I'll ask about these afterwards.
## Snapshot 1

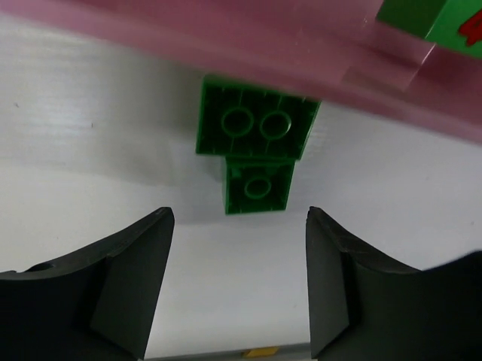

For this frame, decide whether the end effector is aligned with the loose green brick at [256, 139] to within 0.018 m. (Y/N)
N
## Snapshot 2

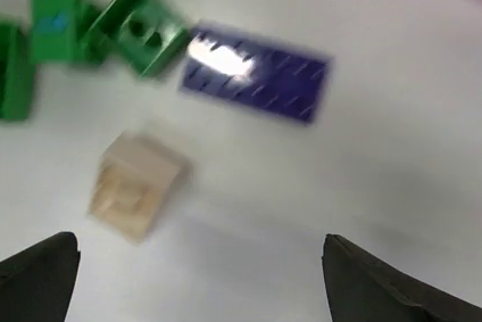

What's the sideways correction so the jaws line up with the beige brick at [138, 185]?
My estimate is 0.029 m left.
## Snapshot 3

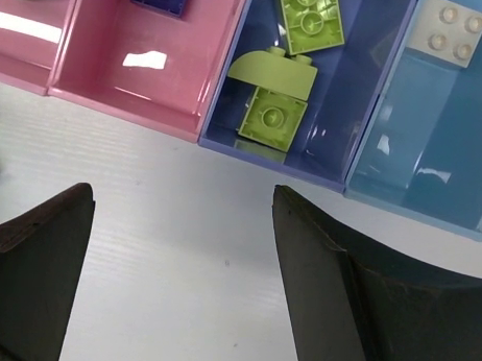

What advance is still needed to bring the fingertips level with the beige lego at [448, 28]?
Roughly 0.120 m ahead of the tips.
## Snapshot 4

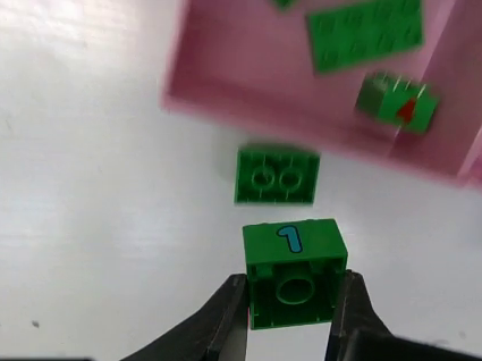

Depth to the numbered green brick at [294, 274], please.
0.139 m, roughly.
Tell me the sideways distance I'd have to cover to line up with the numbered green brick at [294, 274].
Maybe 0.009 m right.
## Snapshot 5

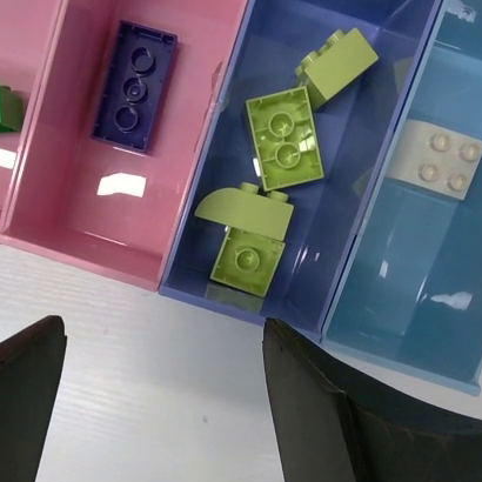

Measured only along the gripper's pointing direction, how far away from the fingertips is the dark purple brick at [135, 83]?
Something like 0.154 m.
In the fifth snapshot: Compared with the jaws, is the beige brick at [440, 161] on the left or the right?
right
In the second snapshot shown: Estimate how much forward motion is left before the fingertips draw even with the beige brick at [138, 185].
Roughly 0.047 m.
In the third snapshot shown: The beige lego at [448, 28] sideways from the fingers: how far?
Close to 0.150 m right.
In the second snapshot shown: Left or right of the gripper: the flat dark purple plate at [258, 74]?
From what I can see, right.
